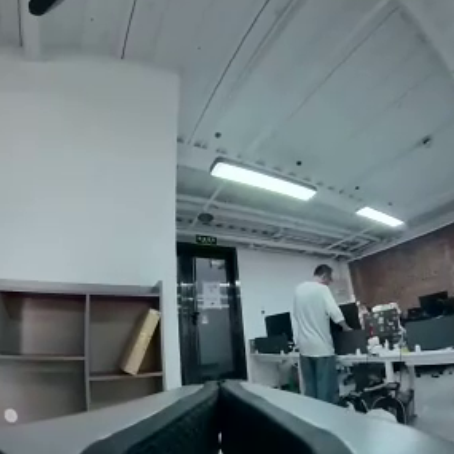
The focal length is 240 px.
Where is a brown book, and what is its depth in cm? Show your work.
Position in the image: (144, 332)
Opposite edges: (128, 371), (153, 309)
Size in the image = sqrt((153 - 128)^2 + (371 - 309)^2) = 67 px
True size: about 22.1 cm
Depth = focal length * true size / size in the image = 240 * 22.1 / 67 = 79.2 cm
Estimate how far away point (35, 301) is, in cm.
75.7
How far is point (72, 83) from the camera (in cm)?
106.9
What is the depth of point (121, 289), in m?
0.906
